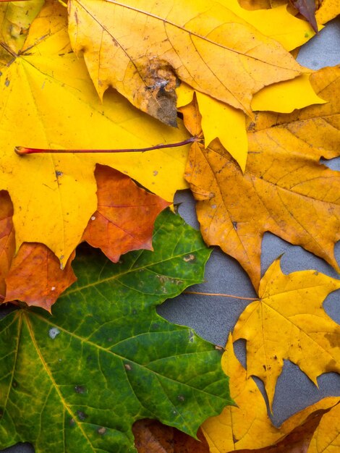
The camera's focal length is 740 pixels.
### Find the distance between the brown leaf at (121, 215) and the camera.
About 33.1 centimetres.

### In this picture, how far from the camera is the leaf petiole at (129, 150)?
About 33.1 centimetres.

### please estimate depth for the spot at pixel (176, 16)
About 32.2 centimetres.

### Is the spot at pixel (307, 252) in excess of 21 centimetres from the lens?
Yes.

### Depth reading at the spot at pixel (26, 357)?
About 33.5 centimetres.

